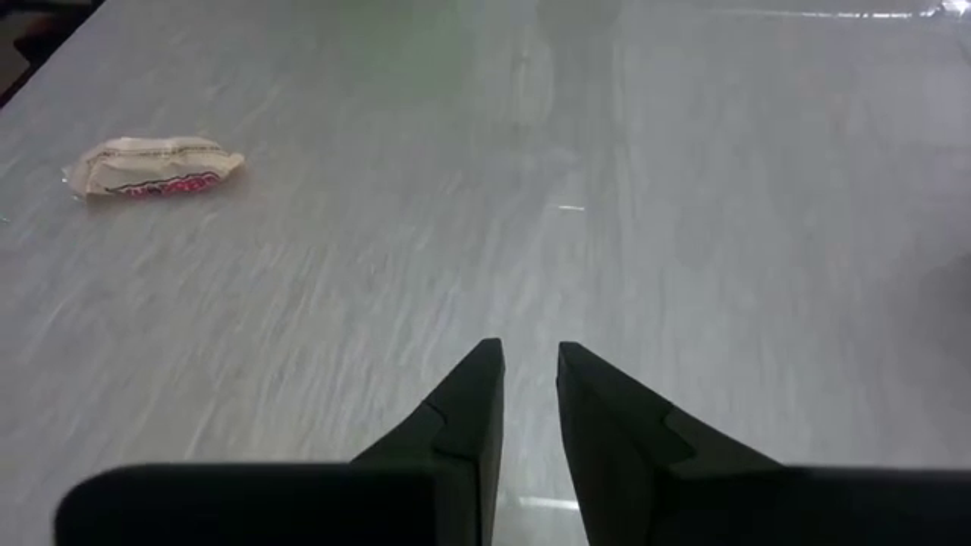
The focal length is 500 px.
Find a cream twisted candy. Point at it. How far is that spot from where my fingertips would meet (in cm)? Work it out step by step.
Where the fingertips would meet: pixel (536, 359), depth ≈ 10.9 cm
Cream twisted candy: pixel (137, 167), depth ≈ 23.3 cm
Forward = object depth - fingertip depth = 23.3 - 10.9 = 12.4 cm
Right of the fingertips ≈ -17.8 cm
Down from the fingertips ≈ -7.0 cm
Distance = √(forward² + right² + down²) = √(12.4² + (-17.8)² + (-7.0)²) = 22.8 cm
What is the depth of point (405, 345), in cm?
20.7
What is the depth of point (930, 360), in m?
0.208
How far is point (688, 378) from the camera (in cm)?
20.2
